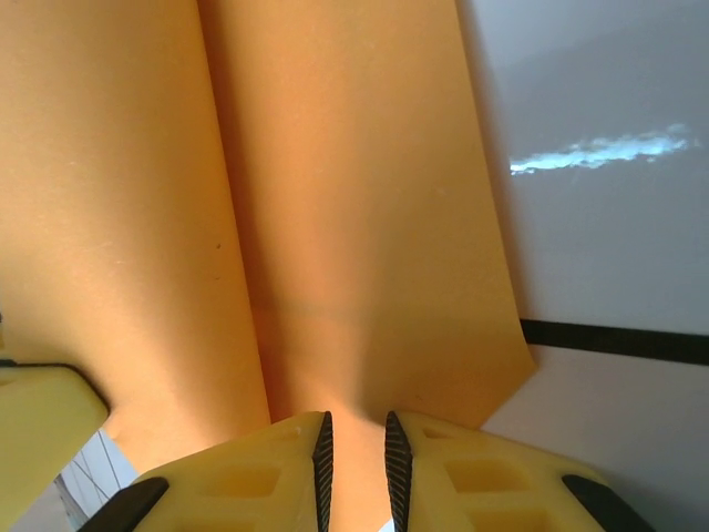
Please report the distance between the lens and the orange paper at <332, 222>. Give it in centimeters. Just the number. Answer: 8.4
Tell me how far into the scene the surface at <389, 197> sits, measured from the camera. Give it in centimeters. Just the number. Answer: 7.4
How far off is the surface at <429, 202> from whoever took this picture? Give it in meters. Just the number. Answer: 0.070
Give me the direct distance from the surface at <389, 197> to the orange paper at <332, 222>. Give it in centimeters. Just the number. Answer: 1.5
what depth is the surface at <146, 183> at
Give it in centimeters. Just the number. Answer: 8.2
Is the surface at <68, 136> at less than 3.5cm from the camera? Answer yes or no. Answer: no
